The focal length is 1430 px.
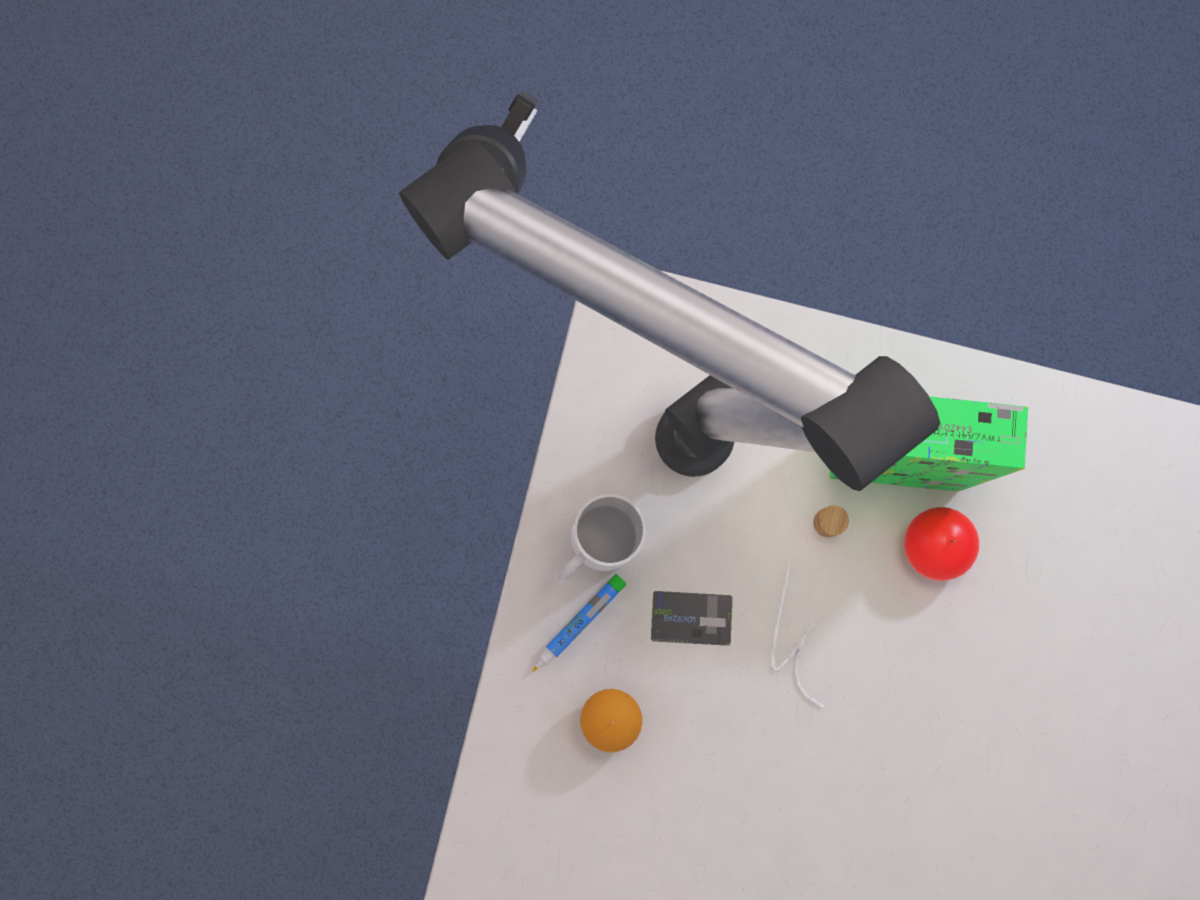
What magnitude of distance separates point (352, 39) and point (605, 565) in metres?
1.46

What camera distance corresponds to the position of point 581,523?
5.054 ft

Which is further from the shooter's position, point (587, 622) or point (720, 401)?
point (587, 622)

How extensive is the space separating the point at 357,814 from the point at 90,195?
3.790 feet

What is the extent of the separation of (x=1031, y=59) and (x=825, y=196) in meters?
0.46

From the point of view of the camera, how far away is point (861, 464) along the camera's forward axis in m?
0.94

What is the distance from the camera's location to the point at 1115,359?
99.58 inches

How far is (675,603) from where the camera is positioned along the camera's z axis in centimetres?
153.7

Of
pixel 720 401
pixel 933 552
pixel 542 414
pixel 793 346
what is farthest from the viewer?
pixel 542 414

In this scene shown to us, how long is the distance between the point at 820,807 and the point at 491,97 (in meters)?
1.49

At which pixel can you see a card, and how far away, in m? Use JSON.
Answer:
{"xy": [691, 618], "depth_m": 1.536}

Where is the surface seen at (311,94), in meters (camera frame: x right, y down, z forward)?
(-0.508, -0.626, 2.524)

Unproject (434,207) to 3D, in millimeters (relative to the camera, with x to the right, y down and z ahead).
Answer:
(-123, -180, 1066)

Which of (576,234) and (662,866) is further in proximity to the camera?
(662,866)

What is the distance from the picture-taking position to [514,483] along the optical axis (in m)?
2.45

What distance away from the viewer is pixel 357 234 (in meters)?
2.50

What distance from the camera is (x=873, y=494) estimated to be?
1563 millimetres

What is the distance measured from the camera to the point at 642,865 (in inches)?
59.08
